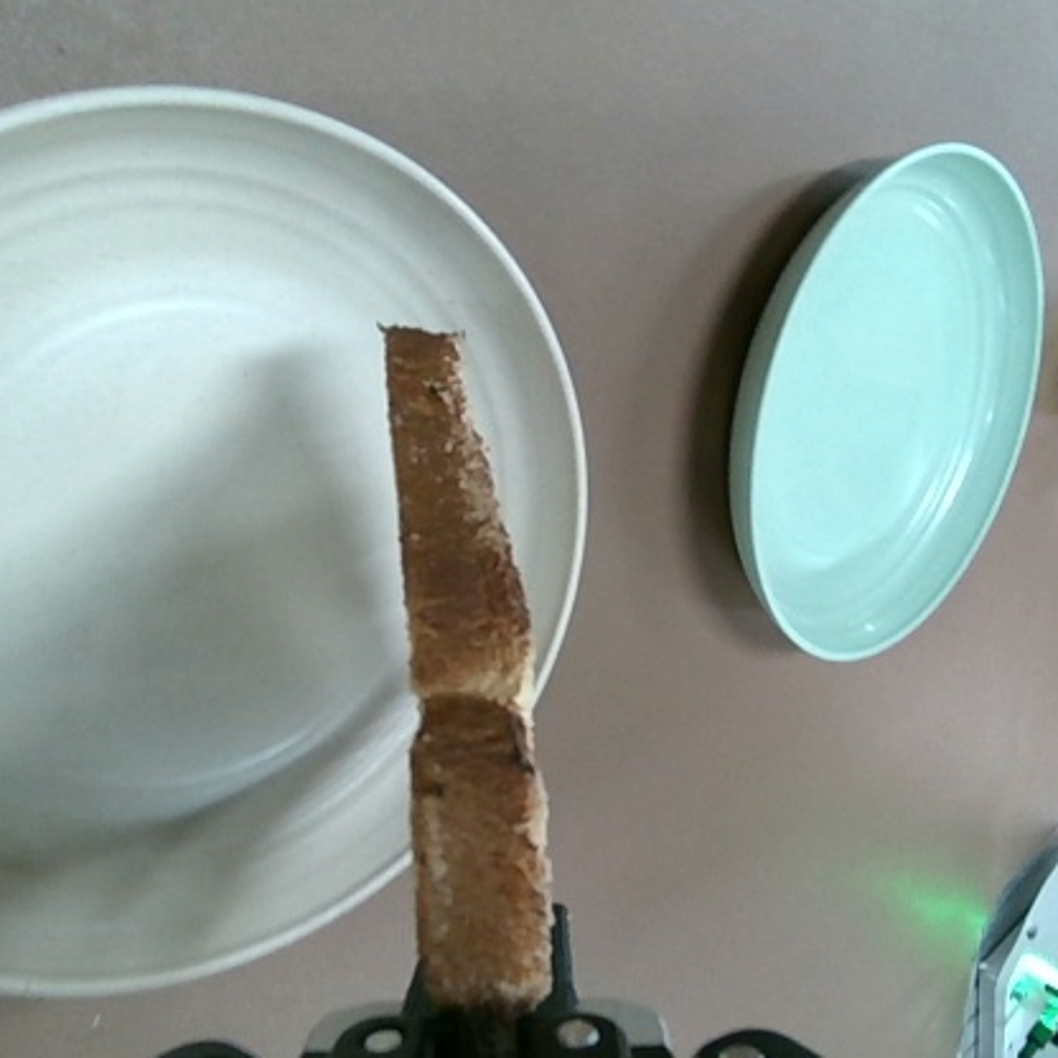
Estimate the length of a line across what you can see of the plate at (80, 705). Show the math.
True size ≈ 19.5 cm
Edge pixels: (164, 90), (164, 982)
Size in the image = 982 − 90 = 892 px
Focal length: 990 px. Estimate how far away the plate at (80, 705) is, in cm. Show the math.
Distance from the camera = focal length × true size / size in the image = 990 × 19.5 / 892 = 21.6 cm
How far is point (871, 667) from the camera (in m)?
0.48
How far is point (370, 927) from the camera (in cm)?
31.4
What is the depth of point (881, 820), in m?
0.54
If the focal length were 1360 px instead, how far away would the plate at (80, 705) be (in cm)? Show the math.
Distance from the camera = focal length × true size / size in the image = 1360 × 19.5 / 892 = 29.7 cm
